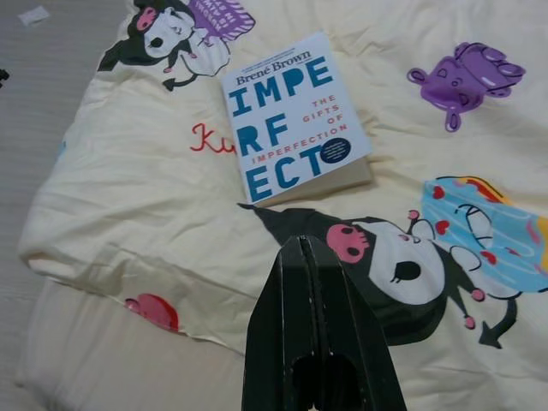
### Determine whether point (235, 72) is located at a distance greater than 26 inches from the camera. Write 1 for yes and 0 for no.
0

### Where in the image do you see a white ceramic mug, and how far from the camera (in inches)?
I can't spot any white ceramic mug.

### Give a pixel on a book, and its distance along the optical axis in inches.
(293, 116), 15.9 inches

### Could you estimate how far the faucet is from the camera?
I can't tell, because I don't see any faucet.

